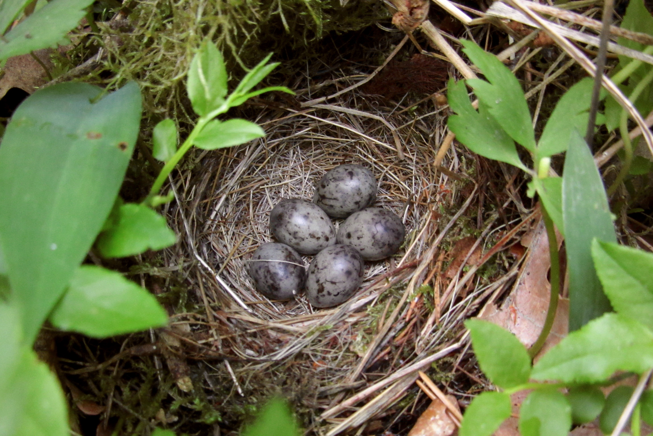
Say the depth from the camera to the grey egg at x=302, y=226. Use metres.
It's about 0.154 m away.
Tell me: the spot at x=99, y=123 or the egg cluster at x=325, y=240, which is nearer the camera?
The spot at x=99, y=123 is in front.
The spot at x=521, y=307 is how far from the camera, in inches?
Somewhere near 4.5 in.
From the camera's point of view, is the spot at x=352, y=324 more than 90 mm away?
yes
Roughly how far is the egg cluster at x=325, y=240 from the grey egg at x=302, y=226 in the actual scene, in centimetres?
Somewhere around 0.8 cm.
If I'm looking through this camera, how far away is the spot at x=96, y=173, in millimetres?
I'd estimate 88 mm.
